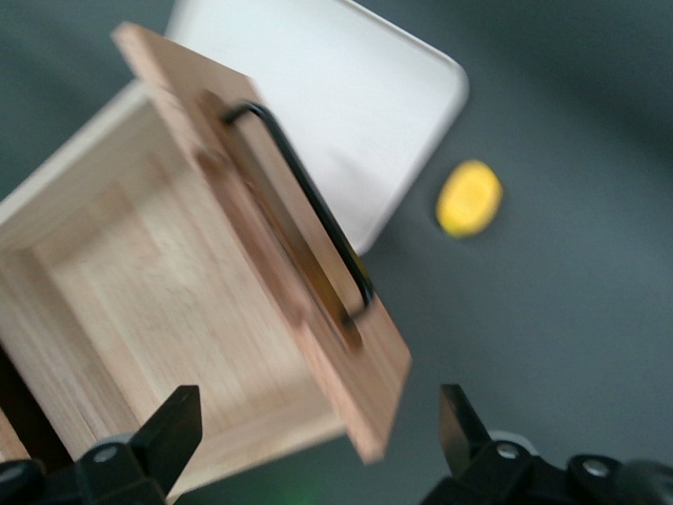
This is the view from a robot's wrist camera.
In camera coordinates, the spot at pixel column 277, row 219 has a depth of 23 centimetres.
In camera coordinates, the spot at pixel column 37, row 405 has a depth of 38 centimetres.
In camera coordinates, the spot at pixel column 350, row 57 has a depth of 48 centimetres.
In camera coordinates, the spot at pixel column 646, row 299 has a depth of 45 centimetres.
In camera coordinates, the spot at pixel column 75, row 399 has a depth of 40 centimetres.
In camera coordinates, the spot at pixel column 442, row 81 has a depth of 46 centimetres.
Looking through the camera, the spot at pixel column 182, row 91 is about 21 centimetres away.
